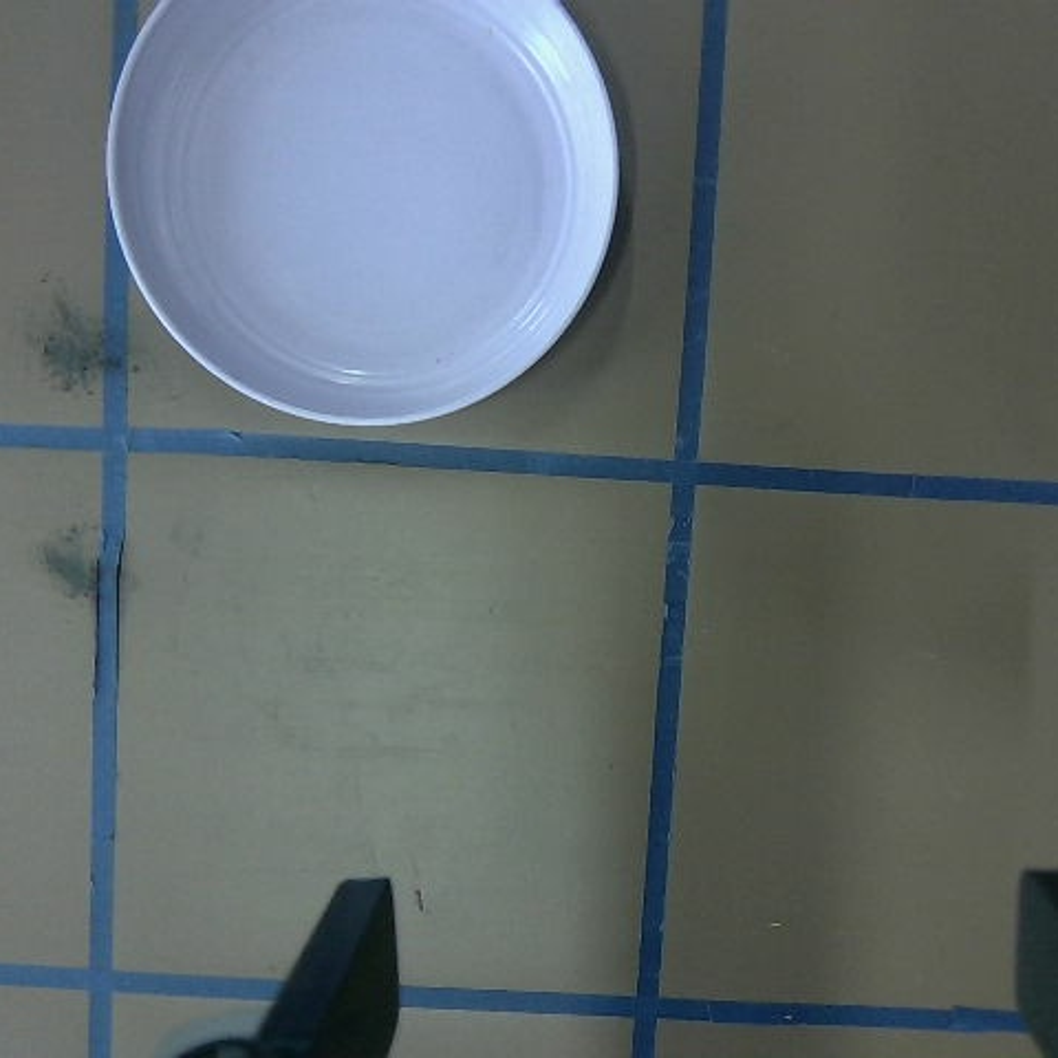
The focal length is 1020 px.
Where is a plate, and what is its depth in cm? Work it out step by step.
Pixel: (364, 188)
Edge pixels: (113, 212), (613, 212)
Apparent size = 613 - 113 = 500 px
Real size ≈ 19.4 cm
Depth = focal length · real size / apparent size = 1020 · 19.4 / 500 = 39.6 cm
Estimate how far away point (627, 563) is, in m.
0.435
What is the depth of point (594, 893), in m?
0.447
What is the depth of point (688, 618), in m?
0.438
